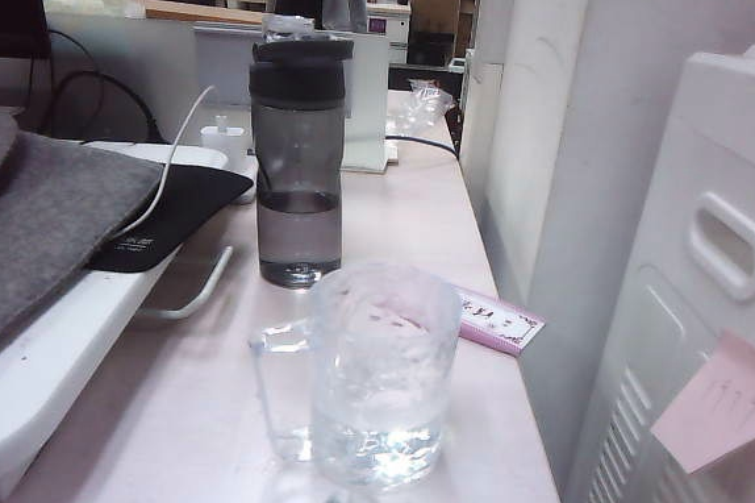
Sanity check: how long is the dark grey bottle really? No need to be exact.
8 in
What distance separates the grey cushion at x=41, y=217 from the dark grey bottle at x=300, y=166? No need to be exact.
7 in
the dark grey bottle broader than 1 in
Yes
